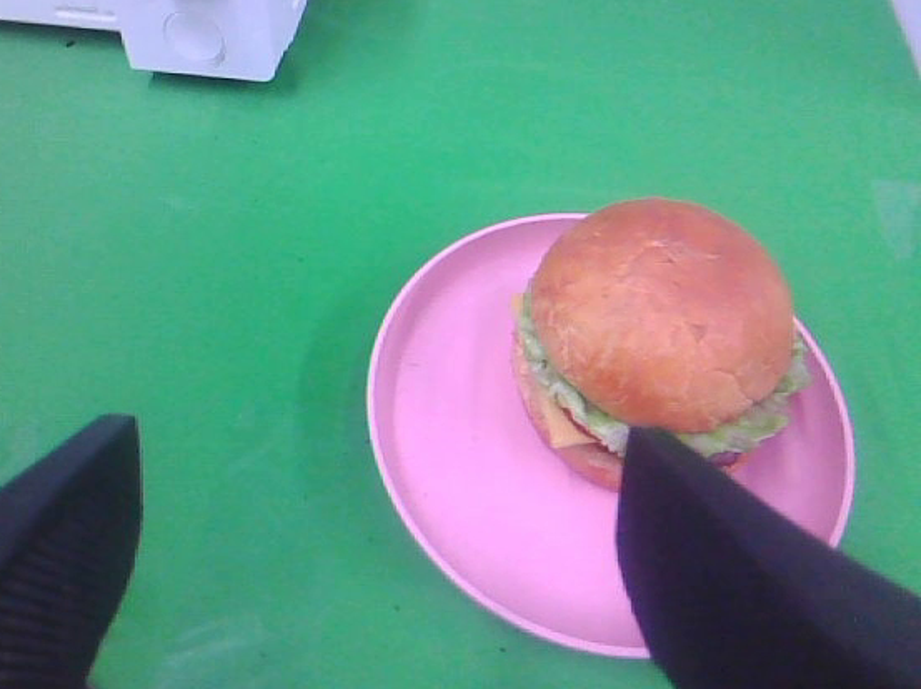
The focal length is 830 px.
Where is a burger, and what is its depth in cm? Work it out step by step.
Position in the image: (658, 333)
Opposite edges: (518, 376), (791, 307)
Span in pixels = √((791 − 518)² + (376 − 307)²) = 282 px
True span ≈ 10.3 cm
Depth = focal length × true span ÷ span in pixels = 830 × 10.3 ÷ 282 = 30.3 cm
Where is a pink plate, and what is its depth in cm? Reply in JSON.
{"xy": [472, 461], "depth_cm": 34.8}
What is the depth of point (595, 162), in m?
0.47
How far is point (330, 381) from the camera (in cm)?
39.0
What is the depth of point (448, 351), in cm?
37.9
